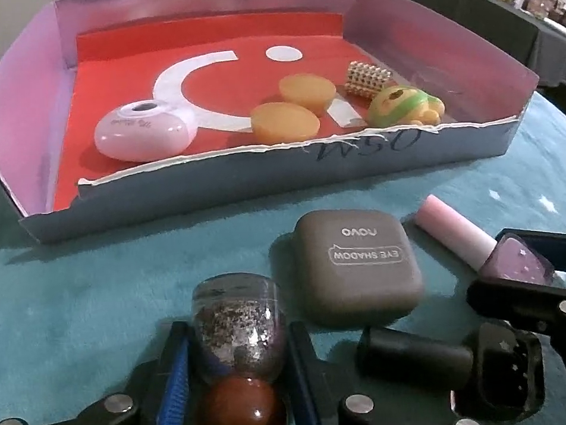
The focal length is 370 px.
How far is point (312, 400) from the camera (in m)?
0.08
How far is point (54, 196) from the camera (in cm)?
16.7
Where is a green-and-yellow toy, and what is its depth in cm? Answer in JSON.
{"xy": [399, 106], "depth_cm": 18.1}
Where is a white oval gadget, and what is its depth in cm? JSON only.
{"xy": [148, 130], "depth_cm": 16.5}
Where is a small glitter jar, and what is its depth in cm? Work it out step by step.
Pixel: (238, 315)
Endpoints: (194, 328), (284, 327)
Size in the image = sqrt((284 - 194)^2 + (328 - 327)^2) = 90 px
True size ≈ 2.7 cm
Distance from the camera = focal length * true size / size in the image = 370 * 2.7 / 90 = 11.1 cm
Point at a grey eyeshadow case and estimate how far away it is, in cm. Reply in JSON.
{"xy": [359, 275], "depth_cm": 12.5}
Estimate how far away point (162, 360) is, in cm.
9.6
